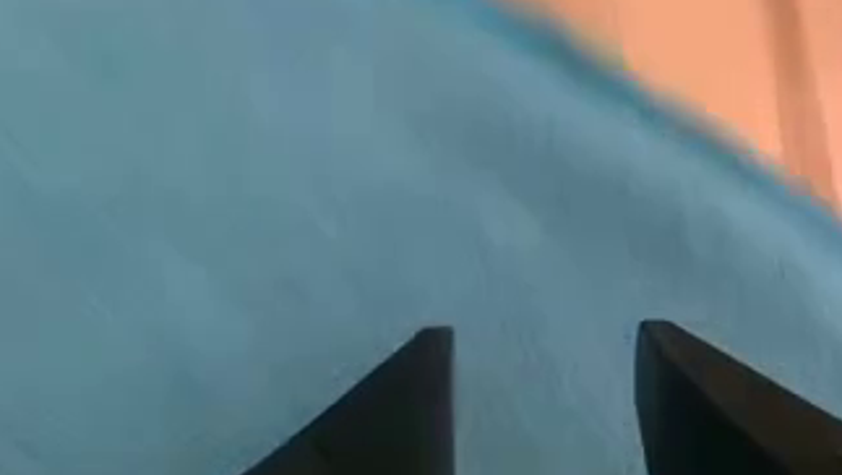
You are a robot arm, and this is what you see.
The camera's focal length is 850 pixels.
The blue cloth seen at 95,142 sideways from the fingers: how far?
Left: 7.5 centimetres
Does the hand have to go higher or lower in its camera image to point at the blue cloth seen at 95,142?
Up
how much further does the gripper need to advance to be level with the blue cloth seen at 95,142
4.7 centimetres
